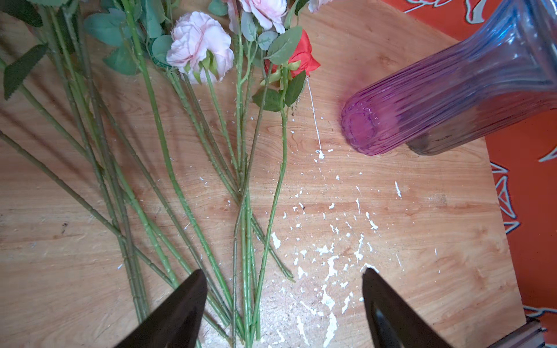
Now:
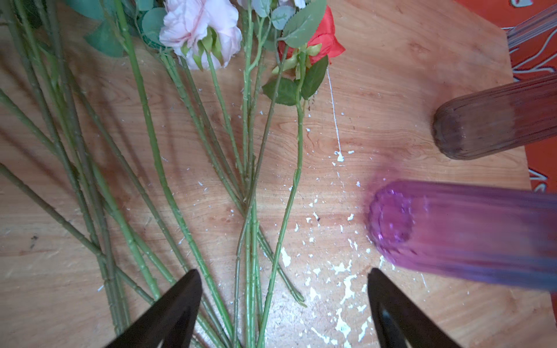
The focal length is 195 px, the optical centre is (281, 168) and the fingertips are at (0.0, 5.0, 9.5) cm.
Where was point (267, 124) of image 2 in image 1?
[256, 128]
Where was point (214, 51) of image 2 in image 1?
[211, 68]
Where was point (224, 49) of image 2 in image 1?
[220, 67]
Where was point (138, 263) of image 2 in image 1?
[152, 243]
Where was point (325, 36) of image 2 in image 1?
[303, 54]
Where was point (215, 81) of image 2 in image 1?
[213, 92]
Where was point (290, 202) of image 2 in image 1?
[277, 192]
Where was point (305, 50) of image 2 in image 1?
[287, 65]
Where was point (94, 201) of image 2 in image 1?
[116, 193]
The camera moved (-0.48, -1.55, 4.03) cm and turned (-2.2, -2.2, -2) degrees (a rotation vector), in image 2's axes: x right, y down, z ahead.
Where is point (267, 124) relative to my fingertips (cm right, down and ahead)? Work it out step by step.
Same point in image 1: (256, 128)
Lens distortion: small
With the camera's turn undone = (256, 128) rotated by (2.2, 2.2, 2) degrees = (265, 120)
Disparity in y = 120 - 124 = -4 px, too small to triangulate
Depth ≈ 22.3 cm
Right of the camera ≈ -1.7 cm
Down from the camera ≈ -4.7 cm
Offset = (right, down, depth) - fingertips = (-1.7, -4.7, 22.3) - (0.0, 5.0, 9.5) = (-1.7, -9.7, 12.8) cm
Would closing now pinch that exact spot? no
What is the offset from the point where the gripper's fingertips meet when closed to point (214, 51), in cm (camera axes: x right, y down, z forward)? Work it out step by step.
Same point in image 1: (211, 68)
Lens distortion: small
With the camera's turn undone = (211, 68) rotated by (2.2, 2.2, 2) degrees = (222, 57)
Disparity in x = 222 - 214 = 8 px, too small to triangulate
Depth ≈ 19.6 cm
Right of the camera ≈ -6.7 cm
Down from the camera ≈ -11.0 cm
Offset = (right, down, depth) - fingertips = (-6.7, -11.0, 19.6) - (0.0, 5.0, 9.5) = (-6.7, -16.0, 10.1) cm
Would closing now pinch that exact spot? no
